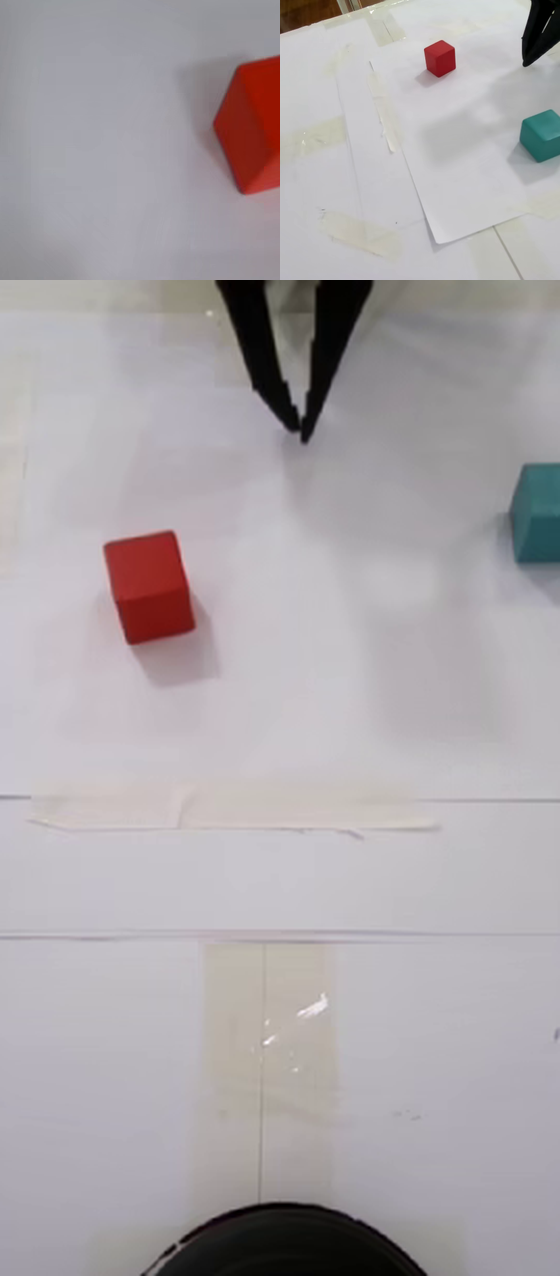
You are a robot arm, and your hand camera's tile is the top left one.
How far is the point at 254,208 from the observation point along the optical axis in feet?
0.492

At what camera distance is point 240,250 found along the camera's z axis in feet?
0.471

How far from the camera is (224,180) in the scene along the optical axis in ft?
0.501

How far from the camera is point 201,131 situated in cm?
16.0

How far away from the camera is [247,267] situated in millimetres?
141

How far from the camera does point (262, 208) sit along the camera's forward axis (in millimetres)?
150

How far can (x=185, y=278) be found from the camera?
13.7 centimetres

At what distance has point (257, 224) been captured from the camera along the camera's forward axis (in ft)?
0.485

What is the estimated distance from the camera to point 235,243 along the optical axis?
14.4 centimetres
